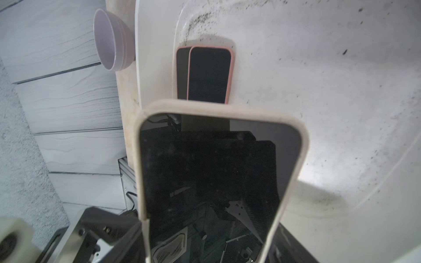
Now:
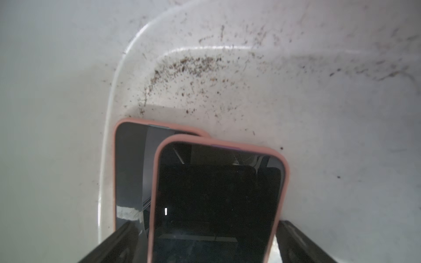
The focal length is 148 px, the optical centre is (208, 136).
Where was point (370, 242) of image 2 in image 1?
[262, 66]
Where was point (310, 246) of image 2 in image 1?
on the gripper
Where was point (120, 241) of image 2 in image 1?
on the gripper
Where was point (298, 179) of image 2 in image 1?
[236, 49]
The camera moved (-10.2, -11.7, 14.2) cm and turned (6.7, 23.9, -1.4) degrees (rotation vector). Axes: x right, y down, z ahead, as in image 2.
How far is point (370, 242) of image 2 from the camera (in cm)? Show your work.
Match in image 1: (262, 66)
Lens distortion: small, but non-square pixels can throw off triangulation
Estimated depth ~ 8.0 cm
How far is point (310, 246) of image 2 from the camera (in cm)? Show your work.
Match in image 1: it moves with the camera, so can't triangulate
Estimated depth ~ 6.9 cm
